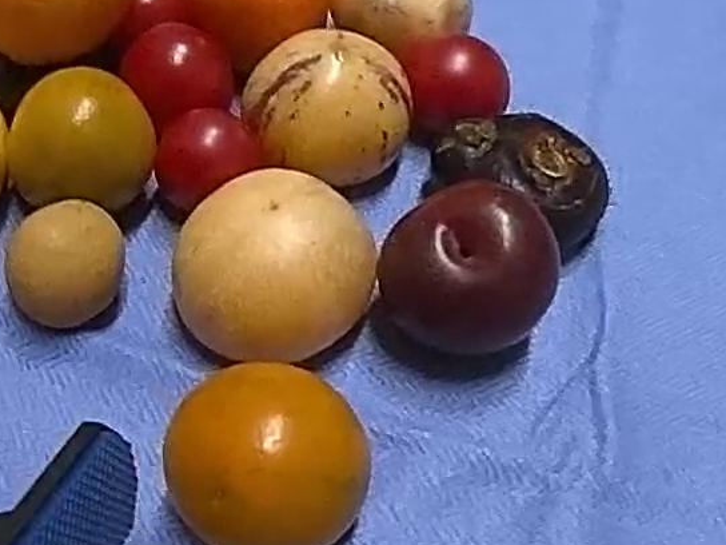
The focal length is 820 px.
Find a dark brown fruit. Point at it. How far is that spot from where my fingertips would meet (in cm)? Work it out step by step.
Where the fingertips would meet: pixel (475, 428), depth ≈ 12.9 cm
Dark brown fruit: pixel (522, 151), depth ≈ 21.0 cm
Ahead = object depth - fingertip depth = 21.0 - 12.9 = 8.1 cm
Right of the fingertips ≈ 1.3 cm
Down from the fingertips ≈ -4.9 cm
Straight-line distance = sqrt(ahead^2 + right^2 + down^2) = sqrt(8.1^2 + 1.3^2 + (-4.9)^2) = 9.6 cm
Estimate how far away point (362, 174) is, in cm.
21.0
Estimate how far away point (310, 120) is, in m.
0.198
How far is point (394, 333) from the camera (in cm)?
19.0
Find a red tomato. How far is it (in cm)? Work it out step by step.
Pixel: (211, 146)
Opposite edges: (158, 180), (247, 124)
Size in pixels = sqrt((247 - 158)^2 + (180 - 124)^2) = 105 px
True size ≈ 2.6 cm
Distance from the camera = focal length * true size / size in pixels = 820 * 2.6 / 105 = 20.3 cm
